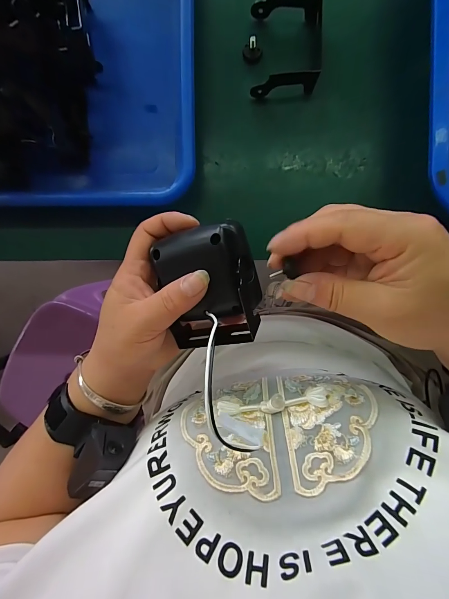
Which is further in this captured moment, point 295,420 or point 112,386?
point 112,386

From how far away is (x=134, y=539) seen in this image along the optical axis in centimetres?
16.0

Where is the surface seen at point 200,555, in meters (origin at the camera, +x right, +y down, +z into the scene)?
(-0.012, 0.132, 0.156)

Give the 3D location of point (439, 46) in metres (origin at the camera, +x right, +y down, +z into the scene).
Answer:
(0.148, -0.174, 0.208)

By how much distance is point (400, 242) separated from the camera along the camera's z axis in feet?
0.486

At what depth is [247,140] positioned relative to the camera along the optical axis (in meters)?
0.263

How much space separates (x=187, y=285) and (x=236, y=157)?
139 mm

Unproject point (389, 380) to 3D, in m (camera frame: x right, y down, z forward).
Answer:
(0.157, 0.077, 0.288)

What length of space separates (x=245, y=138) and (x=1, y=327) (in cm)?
126.8

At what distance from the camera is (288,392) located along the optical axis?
22.5cm

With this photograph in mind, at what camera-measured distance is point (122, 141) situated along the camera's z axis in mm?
267

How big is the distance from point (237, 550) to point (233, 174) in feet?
0.859

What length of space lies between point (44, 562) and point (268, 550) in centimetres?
11.6

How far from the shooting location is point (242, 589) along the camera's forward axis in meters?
0.145

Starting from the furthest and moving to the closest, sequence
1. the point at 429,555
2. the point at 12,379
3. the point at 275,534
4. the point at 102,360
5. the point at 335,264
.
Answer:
the point at 12,379 → the point at 102,360 → the point at 335,264 → the point at 275,534 → the point at 429,555

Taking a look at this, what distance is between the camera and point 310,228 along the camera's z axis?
0.525ft

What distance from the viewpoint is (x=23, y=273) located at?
121.2 cm

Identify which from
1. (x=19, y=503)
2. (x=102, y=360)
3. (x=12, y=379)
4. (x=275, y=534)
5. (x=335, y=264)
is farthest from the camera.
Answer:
(x=12, y=379)

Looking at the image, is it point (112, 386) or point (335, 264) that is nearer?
point (335, 264)

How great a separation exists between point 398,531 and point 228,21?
0.395m

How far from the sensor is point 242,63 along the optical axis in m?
0.264

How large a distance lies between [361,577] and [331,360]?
19.9 centimetres

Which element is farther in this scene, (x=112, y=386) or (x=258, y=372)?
(x=258, y=372)
